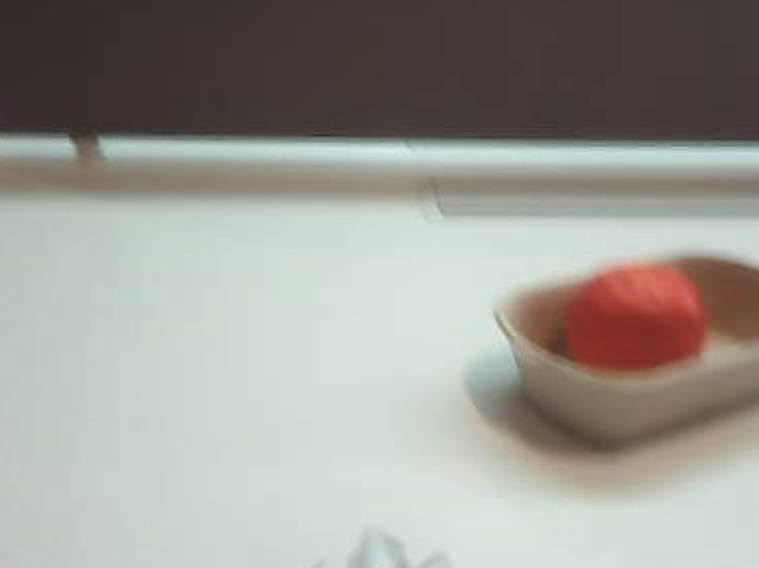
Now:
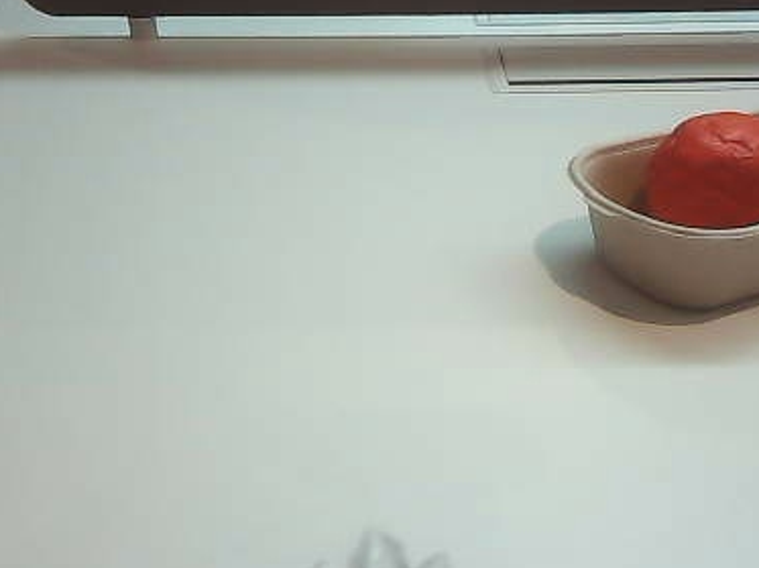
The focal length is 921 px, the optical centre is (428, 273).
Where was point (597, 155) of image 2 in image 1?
[520, 300]
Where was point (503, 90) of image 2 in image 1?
[436, 220]
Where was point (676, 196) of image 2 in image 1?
[591, 339]
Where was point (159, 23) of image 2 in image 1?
[105, 144]
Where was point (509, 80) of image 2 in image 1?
[443, 210]
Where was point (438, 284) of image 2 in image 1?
[373, 417]
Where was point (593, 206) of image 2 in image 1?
[516, 349]
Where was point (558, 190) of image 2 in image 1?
[486, 323]
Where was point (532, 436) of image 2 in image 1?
out of view
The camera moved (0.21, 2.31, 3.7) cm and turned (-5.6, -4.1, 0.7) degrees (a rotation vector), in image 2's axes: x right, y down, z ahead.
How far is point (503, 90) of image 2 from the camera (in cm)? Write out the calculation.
Match in image 1: (436, 220)
Lens distortion: small
Corrected for the turn = (436, 220) rotated by (5.6, 4.1, -0.7) degrees = (501, 128)
Shift in y = 128 − 90 = 38 px
Pixels from centre = 128 − 273 = -145 px
Depth = (focal length × move down − pixels from centre × move ahead) ÷ shift = (921 × 2.31 − (-145) × 3.7) ÷ 38 = (2127.51 − (-536.5)) ÷ 38 = 2664.01 ÷ 38 = 70.1 cm
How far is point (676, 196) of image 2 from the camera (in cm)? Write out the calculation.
Match in image 1: (591, 339)
Lens distortion: small
Corrected for the turn = (591, 339) rotated by (5.6, 4.1, -0.7) degrees = (660, 247)
Shift in y = 247 − 196 = 51 px
Pixels from centre = 247 − 273 = -26 px
Depth = (focal length × move down − pixels from centre × move ahead) ÷ shift = (921 × 2.31 − (-26) × 3.7) ÷ 51 = (2127.51 − (-96.2)) ÷ 51 = 2223.71 ÷ 51 = 43.6 cm
